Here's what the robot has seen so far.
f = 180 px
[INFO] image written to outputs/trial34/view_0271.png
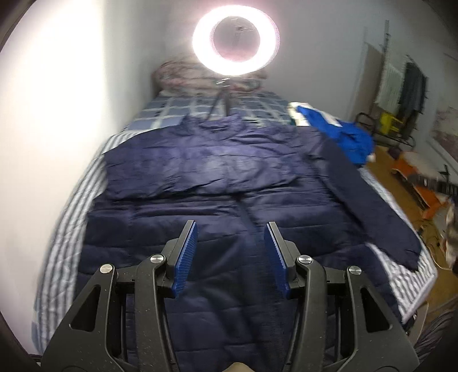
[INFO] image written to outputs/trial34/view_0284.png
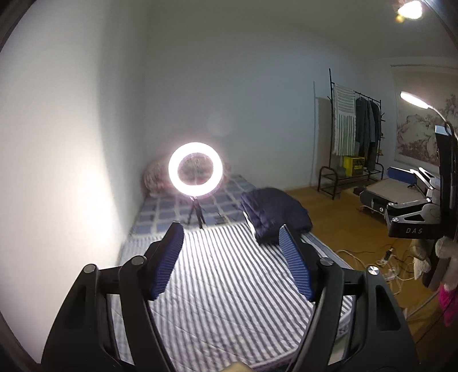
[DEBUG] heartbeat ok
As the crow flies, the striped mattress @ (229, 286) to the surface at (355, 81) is 373.3cm.
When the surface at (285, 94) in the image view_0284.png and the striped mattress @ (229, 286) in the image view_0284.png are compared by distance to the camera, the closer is the striped mattress @ (229, 286) in the image view_0284.png.
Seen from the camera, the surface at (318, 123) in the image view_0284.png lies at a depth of 231.8cm.
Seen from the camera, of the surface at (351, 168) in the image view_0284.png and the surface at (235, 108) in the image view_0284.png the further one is the surface at (351, 168) in the image view_0284.png.
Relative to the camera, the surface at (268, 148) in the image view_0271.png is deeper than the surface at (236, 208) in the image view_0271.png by 18.1cm.
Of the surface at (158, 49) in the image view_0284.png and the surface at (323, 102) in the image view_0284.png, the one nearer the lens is the surface at (158, 49) in the image view_0284.png.
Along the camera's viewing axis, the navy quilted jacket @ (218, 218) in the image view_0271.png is 32.0cm out.
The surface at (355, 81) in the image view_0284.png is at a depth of 225.6cm.
